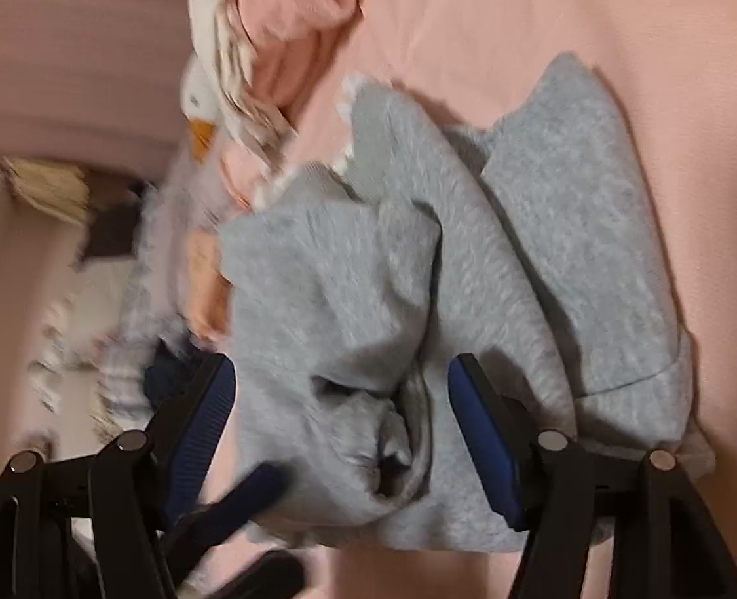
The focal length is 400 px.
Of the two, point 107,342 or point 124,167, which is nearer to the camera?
point 107,342

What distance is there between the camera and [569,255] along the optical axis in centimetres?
11.4

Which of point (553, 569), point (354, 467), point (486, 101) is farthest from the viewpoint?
point (486, 101)

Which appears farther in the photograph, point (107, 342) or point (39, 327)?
point (39, 327)

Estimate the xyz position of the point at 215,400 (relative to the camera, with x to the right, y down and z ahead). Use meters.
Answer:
(-0.041, 0.028, 0.102)

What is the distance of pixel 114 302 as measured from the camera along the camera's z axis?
1.20 metres

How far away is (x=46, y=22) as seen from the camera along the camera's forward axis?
78.9cm

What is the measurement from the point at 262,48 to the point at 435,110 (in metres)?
0.22

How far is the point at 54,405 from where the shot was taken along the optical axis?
3.684 feet

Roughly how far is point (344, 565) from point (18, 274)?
1.88 meters

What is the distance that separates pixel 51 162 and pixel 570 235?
72.50 inches

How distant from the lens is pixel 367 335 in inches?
6.30

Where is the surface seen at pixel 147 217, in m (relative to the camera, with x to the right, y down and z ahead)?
(-0.780, -0.276, 1.252)

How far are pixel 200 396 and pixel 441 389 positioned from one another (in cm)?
9.3

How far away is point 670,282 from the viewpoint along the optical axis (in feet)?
0.29

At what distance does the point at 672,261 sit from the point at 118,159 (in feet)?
6.00

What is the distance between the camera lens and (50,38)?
84.7cm

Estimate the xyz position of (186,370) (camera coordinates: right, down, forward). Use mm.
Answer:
(-344, 142, 706)

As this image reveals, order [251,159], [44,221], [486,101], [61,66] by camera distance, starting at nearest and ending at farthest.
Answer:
[486,101] → [251,159] → [61,66] → [44,221]

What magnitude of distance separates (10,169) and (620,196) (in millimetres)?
1942

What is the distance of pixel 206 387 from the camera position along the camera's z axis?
0.322 feet

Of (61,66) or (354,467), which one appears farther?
(61,66)

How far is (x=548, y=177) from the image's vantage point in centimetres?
12.0
